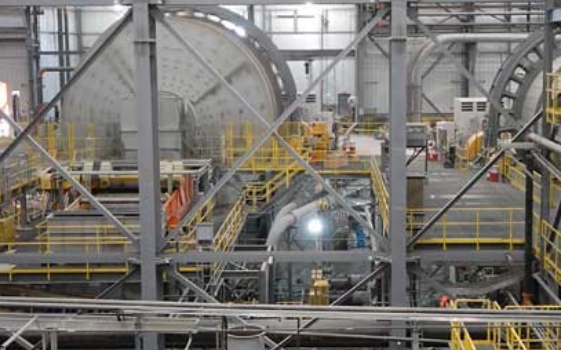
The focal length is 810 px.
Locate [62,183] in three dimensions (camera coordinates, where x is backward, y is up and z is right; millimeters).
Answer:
(-24142, -259, -6397)

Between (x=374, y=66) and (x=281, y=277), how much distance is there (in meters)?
19.6

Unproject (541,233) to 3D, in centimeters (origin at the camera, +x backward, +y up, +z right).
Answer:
(-1758, -129, 575)

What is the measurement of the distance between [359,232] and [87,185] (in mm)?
9159

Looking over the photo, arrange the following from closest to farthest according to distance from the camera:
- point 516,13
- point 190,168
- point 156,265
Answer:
point 156,265, point 190,168, point 516,13

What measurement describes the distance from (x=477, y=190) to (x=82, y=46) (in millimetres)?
26010

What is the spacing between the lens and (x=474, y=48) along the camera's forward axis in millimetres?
41324

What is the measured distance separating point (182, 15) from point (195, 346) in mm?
12416

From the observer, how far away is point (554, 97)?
57.9 ft

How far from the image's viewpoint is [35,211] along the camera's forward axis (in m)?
27.2

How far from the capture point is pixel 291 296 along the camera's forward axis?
2443cm

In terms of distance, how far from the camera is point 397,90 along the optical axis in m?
16.3

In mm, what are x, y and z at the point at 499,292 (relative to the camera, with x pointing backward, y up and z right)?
(-23078, -3404, 6330)

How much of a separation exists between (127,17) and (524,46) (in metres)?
17.6

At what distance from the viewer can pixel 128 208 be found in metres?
20.9

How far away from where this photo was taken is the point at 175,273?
16.9 meters

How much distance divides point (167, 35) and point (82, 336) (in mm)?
10102

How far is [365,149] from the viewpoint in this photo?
30967 millimetres

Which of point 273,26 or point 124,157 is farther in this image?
point 273,26

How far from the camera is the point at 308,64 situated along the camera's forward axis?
3743 centimetres

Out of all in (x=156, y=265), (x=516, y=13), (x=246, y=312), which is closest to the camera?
(x=246, y=312)

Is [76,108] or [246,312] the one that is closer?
[246,312]

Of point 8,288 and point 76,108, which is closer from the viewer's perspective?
point 8,288
